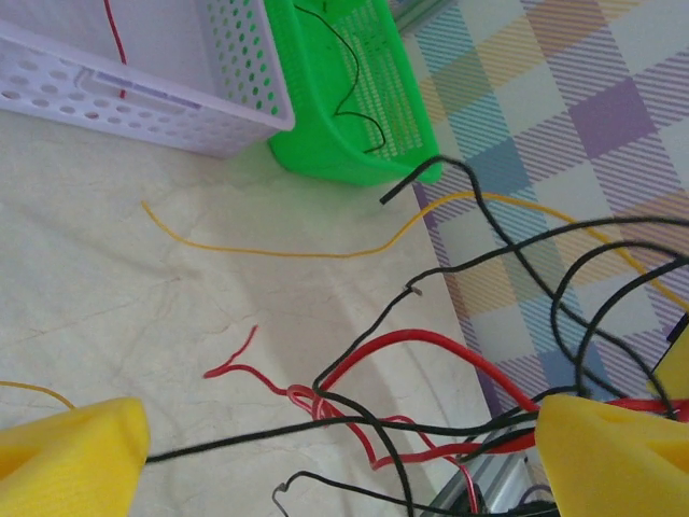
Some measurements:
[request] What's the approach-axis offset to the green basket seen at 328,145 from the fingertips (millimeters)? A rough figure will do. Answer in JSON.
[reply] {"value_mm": 330}
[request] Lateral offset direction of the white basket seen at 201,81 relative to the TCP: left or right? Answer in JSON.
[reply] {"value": "left"}
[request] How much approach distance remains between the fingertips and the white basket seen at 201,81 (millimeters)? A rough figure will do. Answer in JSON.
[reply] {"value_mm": 372}
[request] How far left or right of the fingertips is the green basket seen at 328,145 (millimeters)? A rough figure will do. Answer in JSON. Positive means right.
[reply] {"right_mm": -9}
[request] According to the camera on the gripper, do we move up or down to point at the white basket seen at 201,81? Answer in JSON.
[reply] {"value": "up"}
